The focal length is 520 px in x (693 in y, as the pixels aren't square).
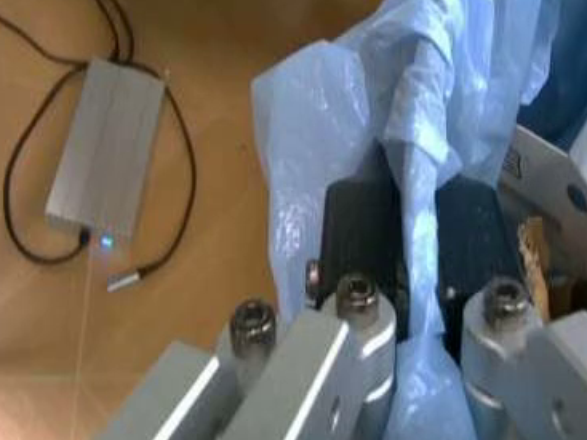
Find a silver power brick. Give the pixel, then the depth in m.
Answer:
[104, 146], 0.921 m

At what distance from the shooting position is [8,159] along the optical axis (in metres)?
0.908

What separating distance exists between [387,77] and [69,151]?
87.1 centimetres

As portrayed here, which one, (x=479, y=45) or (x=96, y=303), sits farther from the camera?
(x=96, y=303)

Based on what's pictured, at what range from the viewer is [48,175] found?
91.8 centimetres

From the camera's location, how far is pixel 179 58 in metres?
1.076

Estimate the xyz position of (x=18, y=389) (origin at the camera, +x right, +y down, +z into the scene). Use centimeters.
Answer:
(-38.7, 17.9, 80.6)

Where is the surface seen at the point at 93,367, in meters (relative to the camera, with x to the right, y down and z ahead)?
(-0.298, 0.166, 0.843)

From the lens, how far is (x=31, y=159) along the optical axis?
918 millimetres

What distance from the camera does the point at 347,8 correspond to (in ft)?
4.222

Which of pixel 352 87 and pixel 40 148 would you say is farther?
pixel 40 148

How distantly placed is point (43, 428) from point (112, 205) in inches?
10.36

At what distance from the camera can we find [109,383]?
84.3 cm

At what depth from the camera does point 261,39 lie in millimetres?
1162

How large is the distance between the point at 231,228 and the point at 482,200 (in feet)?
2.917

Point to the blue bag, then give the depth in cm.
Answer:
[491,21], 11.7 cm

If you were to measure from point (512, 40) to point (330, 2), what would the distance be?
1211mm

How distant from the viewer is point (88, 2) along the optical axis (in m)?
1.053

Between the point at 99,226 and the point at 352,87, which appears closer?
the point at 352,87
